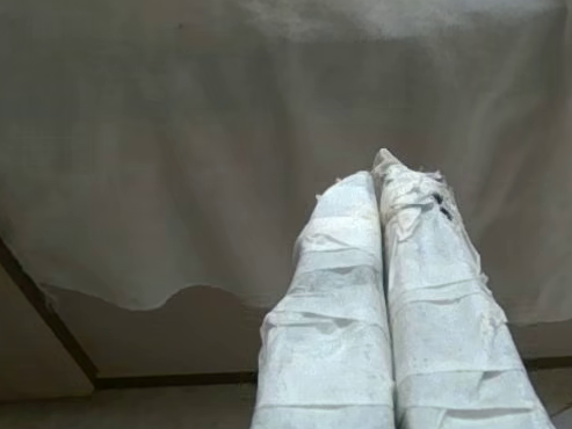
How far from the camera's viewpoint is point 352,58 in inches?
13.62

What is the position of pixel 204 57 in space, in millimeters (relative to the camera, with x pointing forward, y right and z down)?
(346, -37, -72)

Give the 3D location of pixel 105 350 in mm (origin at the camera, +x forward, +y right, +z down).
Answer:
(677, -165, 125)

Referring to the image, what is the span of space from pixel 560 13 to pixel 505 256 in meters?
0.187

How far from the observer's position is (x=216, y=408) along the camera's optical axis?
2.532 ft

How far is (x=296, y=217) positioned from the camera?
17.68 inches

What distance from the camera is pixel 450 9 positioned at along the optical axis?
1.134 feet

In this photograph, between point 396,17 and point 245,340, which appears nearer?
point 396,17

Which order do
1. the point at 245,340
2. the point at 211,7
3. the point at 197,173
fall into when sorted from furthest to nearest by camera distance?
the point at 245,340 > the point at 197,173 > the point at 211,7

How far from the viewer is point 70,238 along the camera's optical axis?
0.469m

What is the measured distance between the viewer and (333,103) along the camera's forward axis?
0.365 metres

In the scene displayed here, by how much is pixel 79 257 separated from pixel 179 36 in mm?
204

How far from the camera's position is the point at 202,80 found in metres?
0.356

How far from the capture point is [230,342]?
67.1 centimetres

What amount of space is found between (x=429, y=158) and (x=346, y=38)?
0.300 ft

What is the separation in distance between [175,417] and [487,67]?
1.783 feet

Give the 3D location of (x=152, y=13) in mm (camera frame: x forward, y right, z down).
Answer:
(332, -59, -89)

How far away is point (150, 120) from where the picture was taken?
37.9cm

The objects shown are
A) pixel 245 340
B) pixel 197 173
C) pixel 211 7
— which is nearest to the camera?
pixel 211 7

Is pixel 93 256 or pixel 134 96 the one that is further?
pixel 93 256

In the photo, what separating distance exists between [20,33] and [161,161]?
0.330 ft

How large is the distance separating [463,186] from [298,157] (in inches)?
3.92

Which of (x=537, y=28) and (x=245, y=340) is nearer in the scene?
(x=537, y=28)
